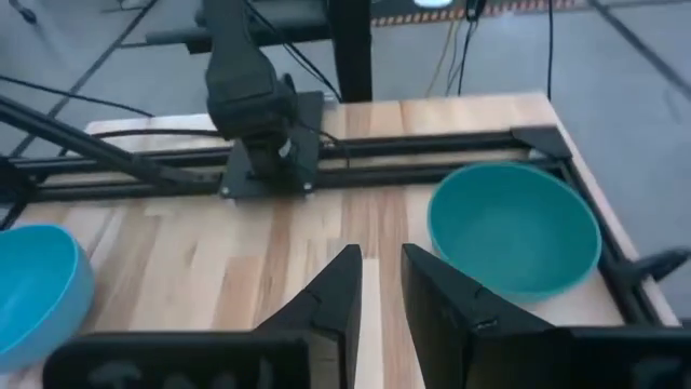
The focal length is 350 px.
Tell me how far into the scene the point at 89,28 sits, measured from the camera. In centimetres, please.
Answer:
It's about 292.4 centimetres away.
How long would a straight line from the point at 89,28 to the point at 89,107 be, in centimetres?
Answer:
Straight line: 127.6 centimetres.
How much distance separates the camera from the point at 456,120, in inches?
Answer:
20.6 inches from the camera.
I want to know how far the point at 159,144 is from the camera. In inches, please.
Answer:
21.6 inches, roughly.
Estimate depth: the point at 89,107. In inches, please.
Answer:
Around 85.3 inches.
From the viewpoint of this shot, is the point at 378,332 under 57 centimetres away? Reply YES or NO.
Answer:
YES
